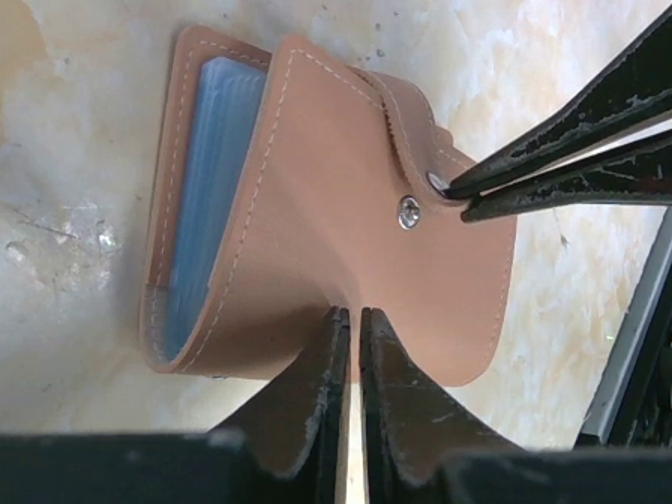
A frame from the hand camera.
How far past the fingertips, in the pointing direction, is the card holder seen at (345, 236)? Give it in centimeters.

1.7 cm.

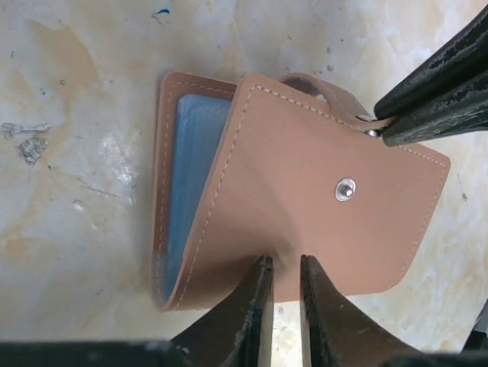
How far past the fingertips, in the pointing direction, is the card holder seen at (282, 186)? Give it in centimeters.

1.6 cm.

